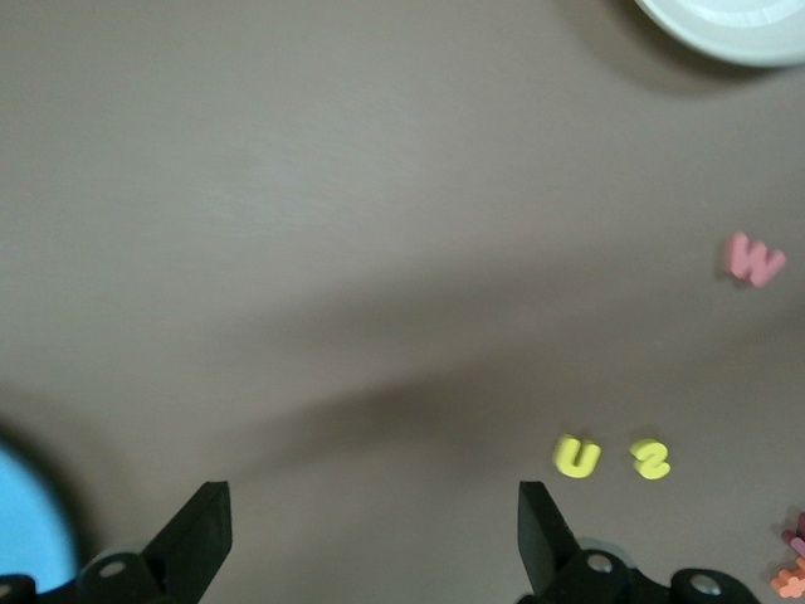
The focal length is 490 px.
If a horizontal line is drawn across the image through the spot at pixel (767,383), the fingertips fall below it.
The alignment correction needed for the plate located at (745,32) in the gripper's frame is 20 centimetres right and 20 centimetres up.
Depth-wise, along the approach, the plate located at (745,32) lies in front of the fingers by 12 centimetres.
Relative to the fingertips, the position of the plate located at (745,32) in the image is higher.
